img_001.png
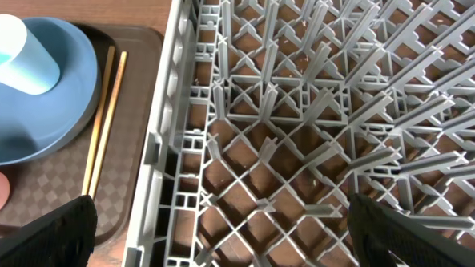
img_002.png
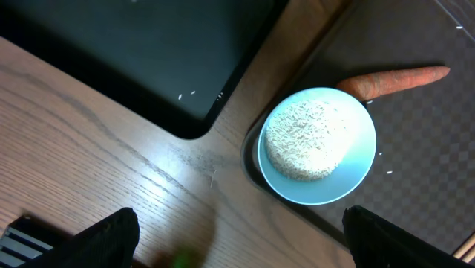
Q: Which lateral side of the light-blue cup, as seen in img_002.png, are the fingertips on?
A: left
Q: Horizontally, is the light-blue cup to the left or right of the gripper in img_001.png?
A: left
